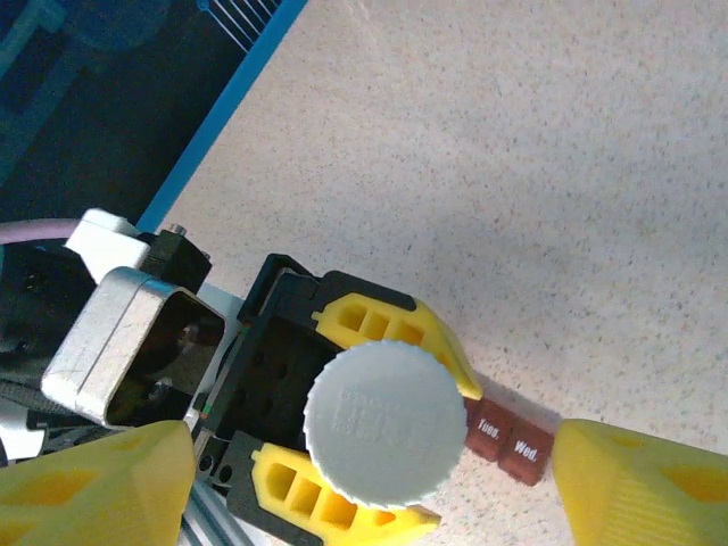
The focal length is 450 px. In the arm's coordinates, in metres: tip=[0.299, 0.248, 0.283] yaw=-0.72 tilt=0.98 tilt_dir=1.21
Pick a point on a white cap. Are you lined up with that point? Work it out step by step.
White cap: pixel (385, 429)
Where the gripper would land if it went straight down: (406, 448)
Error right in the image ≈ -0.005 m
Error up in the image ≈ 0.004 m
Image right, in the arm's axes = (cos(yaw), sin(yaw)) = (cos(-0.72), sin(-0.72)) = (0.752, -0.659)
Image up, in the arm's axes = (-sin(yaw), cos(yaw)) = (0.659, 0.752)
Move = error right · image right + error up · image up = -0.005 · (0.752, -0.659) + 0.004 · (0.659, 0.752) = (-0.001, 0.006) m
New position = tip + move = (0.299, 0.248) + (-0.001, 0.006) = (0.298, 0.254) m
Length of the move = √((-0.001)² + 0.006²) = 0.006 m
Lined up (within 0.02 m)? 0.006 < 0.02, so yes
